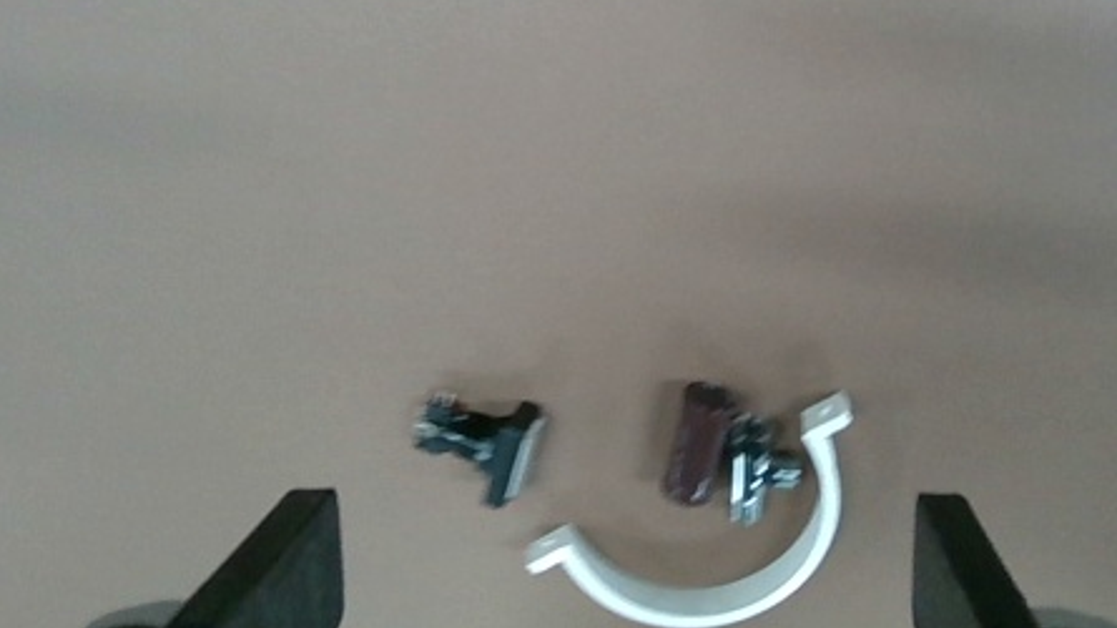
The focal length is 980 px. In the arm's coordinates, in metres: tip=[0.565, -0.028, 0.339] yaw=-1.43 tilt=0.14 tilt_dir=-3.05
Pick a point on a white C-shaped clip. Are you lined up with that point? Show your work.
White C-shaped clip: at (661, 606)
Where the gripper would land: (672, 146)
Offset right in the image ~ -0.011 m
Offset up in the image ~ -0.267 m
Image right, in the arm's axes = (cos(yaw), sin(yaw)) = (cos(-1.43), sin(-1.43)) = (0.140, -0.990)
Image up, in the arm's axes = (-sin(yaw), cos(yaw)) = (0.990, 0.140)
Move = offset right * image right + offset up * image up = -0.011 * (0.140, -0.990) + (-0.267) * (0.990, 0.140) = (-0.266, -0.026) m
Goal = tip + move = (0.565, -0.028) + (-0.266, -0.026) = (0.299, -0.054) m
Length of the move = sqrt((-0.266)**2 + (-0.026)**2) = 0.267 m
Lined up (within 0.02 m)? 0.267 >= 0.02, so no
